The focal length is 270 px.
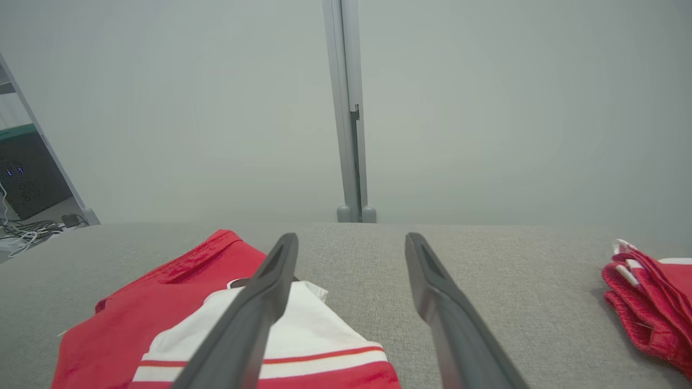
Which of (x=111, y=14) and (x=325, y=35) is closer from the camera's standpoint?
(x=325, y=35)

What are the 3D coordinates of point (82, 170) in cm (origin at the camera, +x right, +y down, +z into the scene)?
(-88.9, -15.6, 86.9)

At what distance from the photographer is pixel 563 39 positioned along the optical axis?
0.48 metres

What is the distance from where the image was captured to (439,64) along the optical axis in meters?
0.54

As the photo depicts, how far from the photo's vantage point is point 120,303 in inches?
9.04

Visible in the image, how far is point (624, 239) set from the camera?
32.7cm

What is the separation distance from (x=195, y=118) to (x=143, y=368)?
71.0 centimetres

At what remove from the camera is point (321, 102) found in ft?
2.06

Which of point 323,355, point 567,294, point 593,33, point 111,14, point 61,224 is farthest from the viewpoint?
point 61,224

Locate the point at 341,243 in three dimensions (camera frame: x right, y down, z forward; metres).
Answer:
(-0.006, 0.037, 0.365)

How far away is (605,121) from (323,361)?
72.3cm

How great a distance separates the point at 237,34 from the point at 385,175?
0.47m

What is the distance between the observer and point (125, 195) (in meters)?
0.89

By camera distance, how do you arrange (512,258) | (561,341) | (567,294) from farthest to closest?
(512,258) > (567,294) > (561,341)

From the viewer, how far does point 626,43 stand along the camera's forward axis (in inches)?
18.07

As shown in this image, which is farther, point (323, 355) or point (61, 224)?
point (61, 224)

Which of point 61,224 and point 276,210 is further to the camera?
point 61,224

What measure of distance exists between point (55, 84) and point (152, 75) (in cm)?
34.9

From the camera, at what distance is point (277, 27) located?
0.57 m

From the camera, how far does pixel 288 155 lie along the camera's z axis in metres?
0.71

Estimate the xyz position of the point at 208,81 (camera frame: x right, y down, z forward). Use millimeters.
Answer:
(-338, -337, 651)

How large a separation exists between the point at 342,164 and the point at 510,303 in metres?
0.53

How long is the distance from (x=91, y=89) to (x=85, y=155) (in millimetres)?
237
